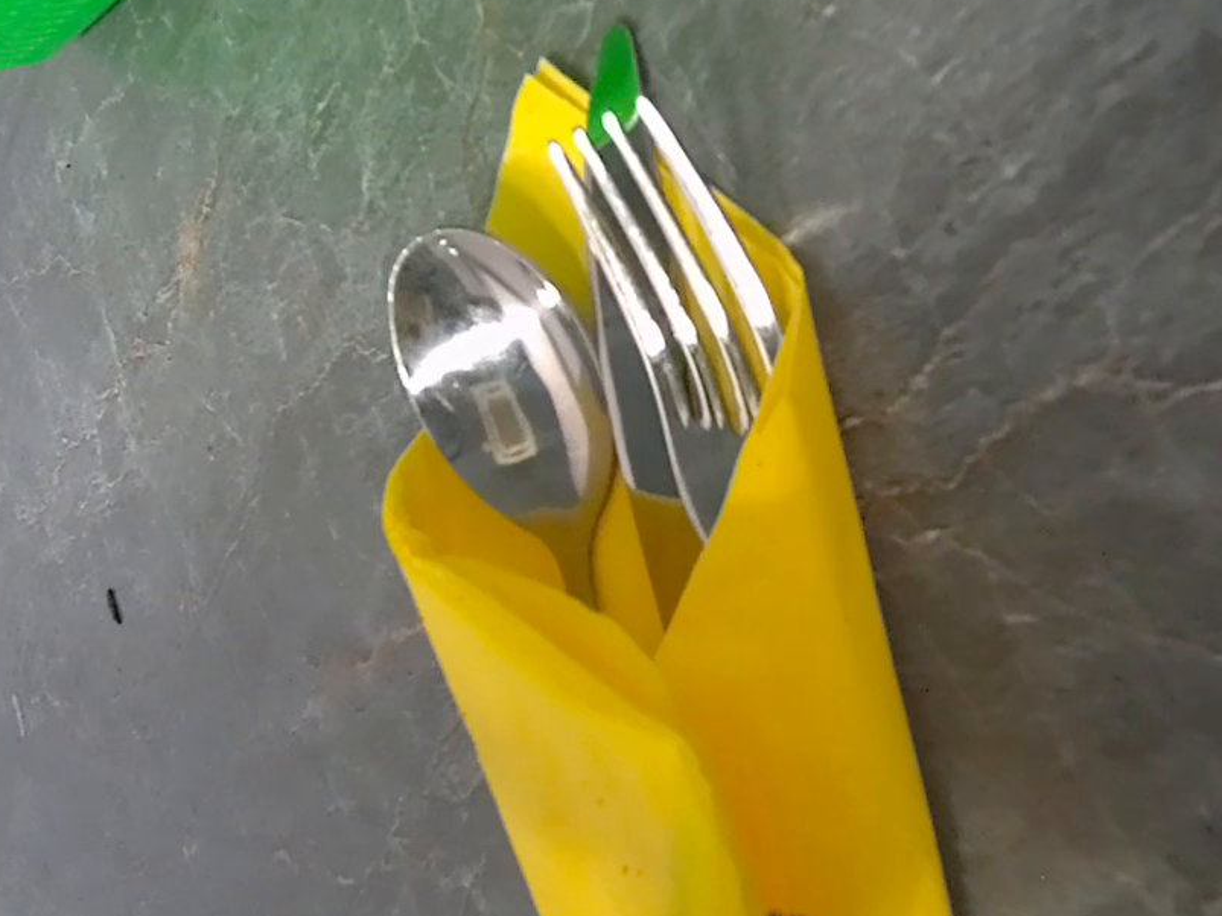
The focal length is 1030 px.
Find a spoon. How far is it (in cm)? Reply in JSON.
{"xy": [486, 329], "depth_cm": 14.7}
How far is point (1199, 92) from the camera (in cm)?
9.6
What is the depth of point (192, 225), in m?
0.239
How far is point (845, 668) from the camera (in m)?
0.117
